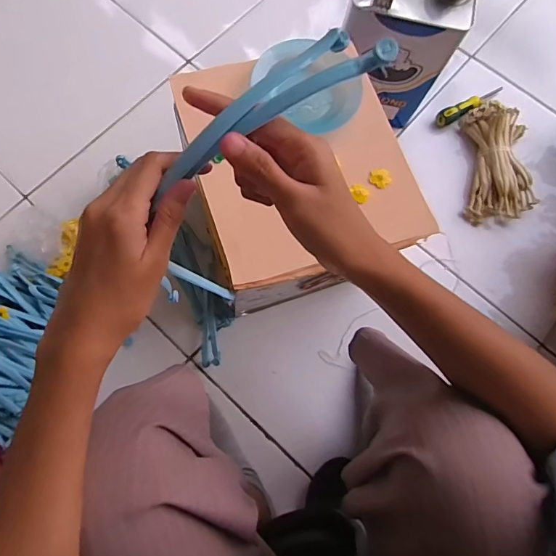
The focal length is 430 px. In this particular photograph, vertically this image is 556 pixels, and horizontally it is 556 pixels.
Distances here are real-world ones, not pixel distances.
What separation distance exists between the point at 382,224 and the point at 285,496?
0.40 m

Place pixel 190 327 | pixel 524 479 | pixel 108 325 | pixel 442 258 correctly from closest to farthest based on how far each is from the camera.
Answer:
pixel 108 325, pixel 524 479, pixel 190 327, pixel 442 258

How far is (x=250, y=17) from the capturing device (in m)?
1.01

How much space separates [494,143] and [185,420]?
0.68m

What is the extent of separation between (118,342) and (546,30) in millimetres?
1542

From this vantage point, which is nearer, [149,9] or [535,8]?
[149,9]

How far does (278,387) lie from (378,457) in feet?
1.17

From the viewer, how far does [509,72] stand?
4.853ft

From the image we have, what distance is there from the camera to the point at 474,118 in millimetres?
754

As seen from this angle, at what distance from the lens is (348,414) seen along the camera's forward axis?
668 millimetres

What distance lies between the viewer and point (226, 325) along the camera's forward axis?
26.48 inches

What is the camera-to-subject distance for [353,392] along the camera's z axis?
26.38 inches

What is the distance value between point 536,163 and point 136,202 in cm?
92.6

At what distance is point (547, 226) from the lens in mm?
893

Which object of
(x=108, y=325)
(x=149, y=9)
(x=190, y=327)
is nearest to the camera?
(x=108, y=325)

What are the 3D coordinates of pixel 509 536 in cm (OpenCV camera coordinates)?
(13.3, 14.9, 27.2)

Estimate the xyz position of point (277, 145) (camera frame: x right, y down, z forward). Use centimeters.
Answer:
(-0.1, -7.5, 23.7)

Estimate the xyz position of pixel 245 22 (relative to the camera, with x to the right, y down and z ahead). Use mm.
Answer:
(-82, -645, 1026)

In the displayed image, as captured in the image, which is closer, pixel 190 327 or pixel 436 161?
pixel 190 327

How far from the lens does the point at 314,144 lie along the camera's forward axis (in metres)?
0.24

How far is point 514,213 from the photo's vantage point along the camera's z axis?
0.73 m

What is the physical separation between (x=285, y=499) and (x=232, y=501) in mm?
327
